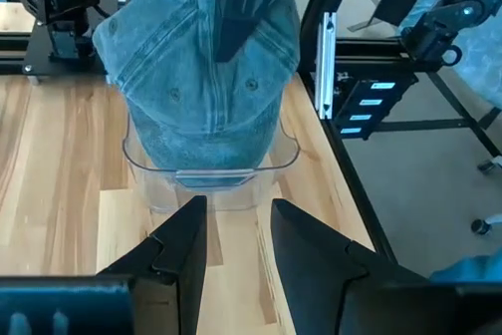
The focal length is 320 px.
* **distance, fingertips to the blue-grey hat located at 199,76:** 13.3 cm
